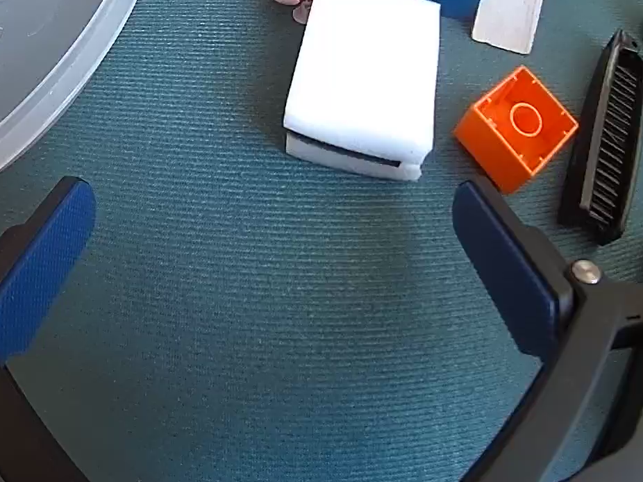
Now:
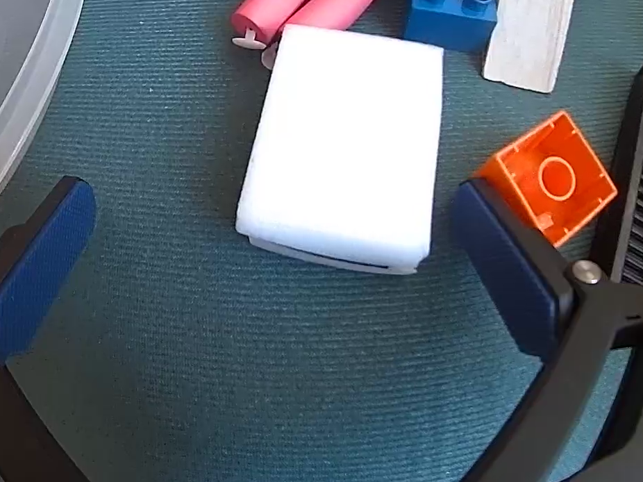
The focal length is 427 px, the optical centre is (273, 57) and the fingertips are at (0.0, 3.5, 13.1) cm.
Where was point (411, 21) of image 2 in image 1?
out of view
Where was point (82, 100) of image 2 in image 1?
[137, 42]
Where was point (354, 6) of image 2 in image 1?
out of view
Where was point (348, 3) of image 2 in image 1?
out of view
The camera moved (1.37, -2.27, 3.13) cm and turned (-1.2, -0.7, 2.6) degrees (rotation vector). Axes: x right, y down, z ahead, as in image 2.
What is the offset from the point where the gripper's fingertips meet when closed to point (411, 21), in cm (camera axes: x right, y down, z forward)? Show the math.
Same point in image 1: out of view, so can't triangulate
Depth by eye ≈ 13.9 cm
Right of the camera ≈ 4.7 cm
Down from the camera ≈ -1.2 cm
Offset = (right, down, depth) - fingertips = (4.7, -1.2, 13.9) - (0.0, 3.5, 13.1) = (4.7, -4.7, 0.8) cm
Between the fingers? no
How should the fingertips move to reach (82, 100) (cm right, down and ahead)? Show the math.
Same point in image 1: (137, 42)
Lens distortion: too large to triangulate
Depth by eye ≈ 14.3 cm
Right of the camera ≈ -6.9 cm
Down from the camera ≈ 1.6 cm
Offset = (right, down, depth) - fingertips = (-6.9, 1.6, 14.3) - (0.0, 3.5, 13.1) = (-6.9, -1.9, 1.2) cm
Between the fingers? no
